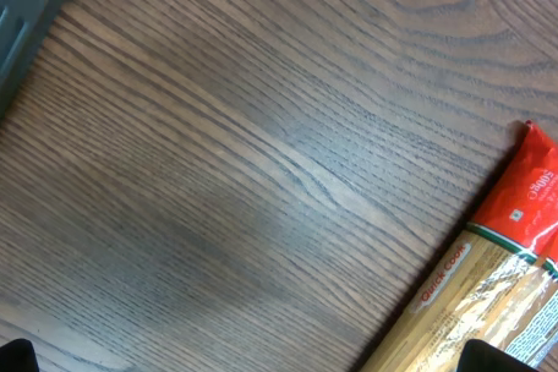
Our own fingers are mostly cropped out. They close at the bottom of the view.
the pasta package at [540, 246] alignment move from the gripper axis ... 0.165 m right, then 0.036 m down
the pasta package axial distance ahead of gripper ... 0.119 m
